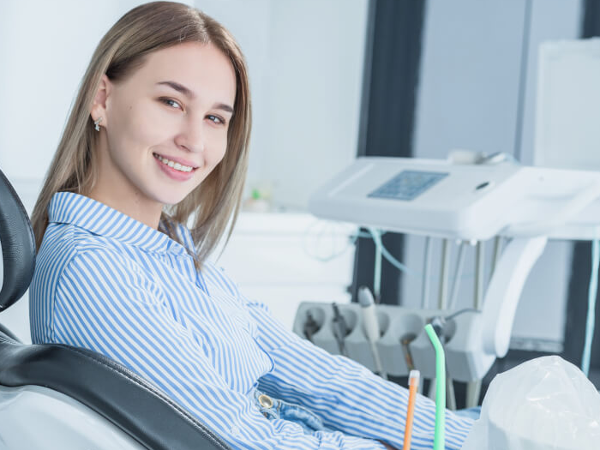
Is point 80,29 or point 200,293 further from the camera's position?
point 80,29

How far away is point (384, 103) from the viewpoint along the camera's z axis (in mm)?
3406

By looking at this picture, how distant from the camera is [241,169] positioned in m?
1.33

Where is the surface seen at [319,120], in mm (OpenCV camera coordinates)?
(94, -511, 3626)

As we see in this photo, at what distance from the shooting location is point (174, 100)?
1.10m

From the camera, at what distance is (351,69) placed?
3533 mm

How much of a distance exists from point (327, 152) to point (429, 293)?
0.84 metres

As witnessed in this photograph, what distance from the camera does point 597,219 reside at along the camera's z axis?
180 cm

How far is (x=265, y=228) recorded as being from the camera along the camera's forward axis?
310cm

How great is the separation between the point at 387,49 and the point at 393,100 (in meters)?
0.23

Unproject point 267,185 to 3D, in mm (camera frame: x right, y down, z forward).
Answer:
(-155, -190, 3571)

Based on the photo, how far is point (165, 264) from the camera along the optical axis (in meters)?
1.05

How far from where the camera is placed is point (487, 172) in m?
1.72

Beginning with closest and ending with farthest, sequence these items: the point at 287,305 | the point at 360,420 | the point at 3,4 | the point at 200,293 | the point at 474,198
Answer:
1. the point at 200,293
2. the point at 360,420
3. the point at 474,198
4. the point at 3,4
5. the point at 287,305

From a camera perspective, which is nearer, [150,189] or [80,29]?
[150,189]

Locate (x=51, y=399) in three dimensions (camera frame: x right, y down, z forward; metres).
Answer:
(-0.23, 0.16, 0.69)

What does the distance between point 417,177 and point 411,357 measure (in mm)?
436

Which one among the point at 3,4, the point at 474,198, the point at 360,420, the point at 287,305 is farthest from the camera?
the point at 287,305

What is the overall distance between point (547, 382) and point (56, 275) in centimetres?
57

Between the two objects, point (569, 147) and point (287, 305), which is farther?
point (287, 305)

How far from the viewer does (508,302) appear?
5.68ft

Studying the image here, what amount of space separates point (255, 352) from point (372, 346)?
70 centimetres

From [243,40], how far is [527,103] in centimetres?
134
